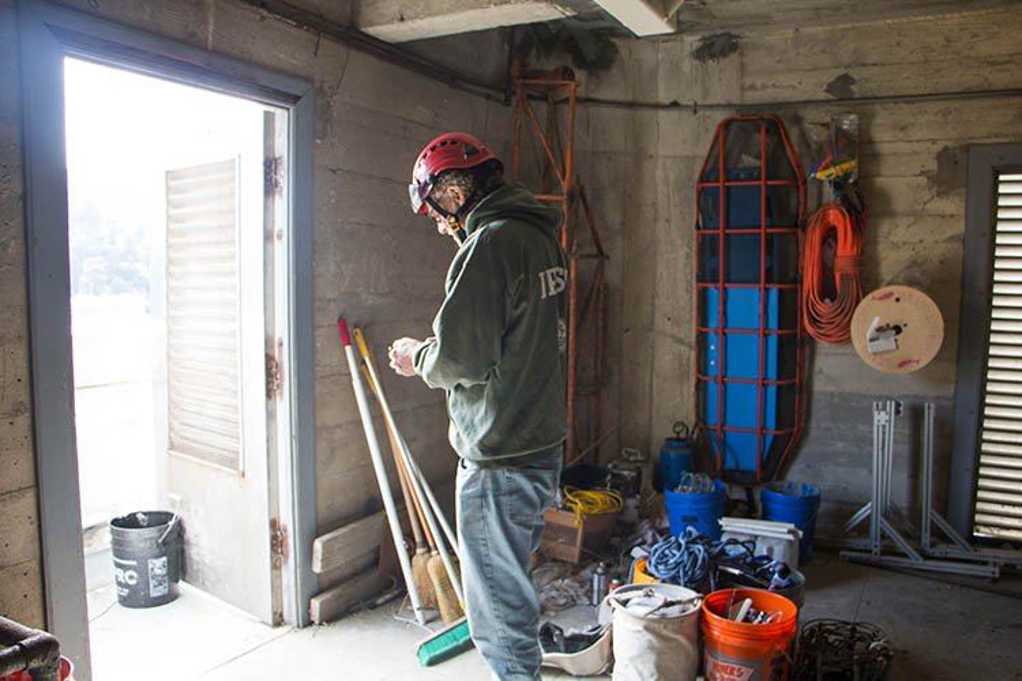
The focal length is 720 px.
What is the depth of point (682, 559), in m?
3.37
